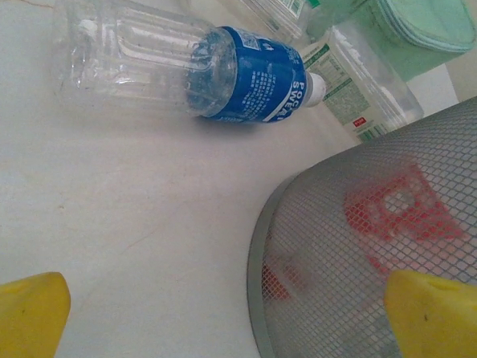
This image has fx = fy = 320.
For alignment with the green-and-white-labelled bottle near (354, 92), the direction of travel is right.
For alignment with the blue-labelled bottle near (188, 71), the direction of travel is left.
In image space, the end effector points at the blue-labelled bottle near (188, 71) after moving up.
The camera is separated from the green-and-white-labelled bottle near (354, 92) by 29.0 centimeters.
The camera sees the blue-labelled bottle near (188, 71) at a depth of 17.7 centimeters.
